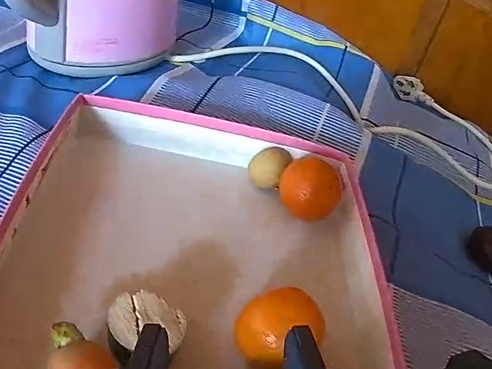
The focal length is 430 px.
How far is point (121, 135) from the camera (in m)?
0.279
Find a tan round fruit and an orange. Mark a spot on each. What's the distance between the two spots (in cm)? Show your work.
Tan round fruit: pixel (264, 169), depth ≈ 27.2 cm
Orange: pixel (264, 324), depth ≈ 17.3 cm
Difference across the image ≈ 7.6 cm
Depth difference = 27.2 − 17.3 = 9.9 cm
Straight-line distance = √(difference across the image² + depth difference²) = √(7.6² + 9.9²) = 12.5 cm
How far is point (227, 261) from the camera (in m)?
0.233
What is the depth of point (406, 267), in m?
0.272
